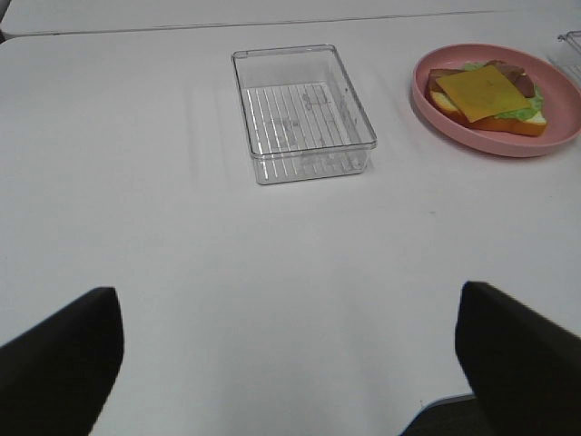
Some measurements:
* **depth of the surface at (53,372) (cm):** 8.8
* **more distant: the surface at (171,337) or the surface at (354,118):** surface at (354,118)
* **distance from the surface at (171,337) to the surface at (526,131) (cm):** 46.0
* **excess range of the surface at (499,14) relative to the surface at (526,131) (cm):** 20.9
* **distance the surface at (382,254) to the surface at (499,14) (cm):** 54.4
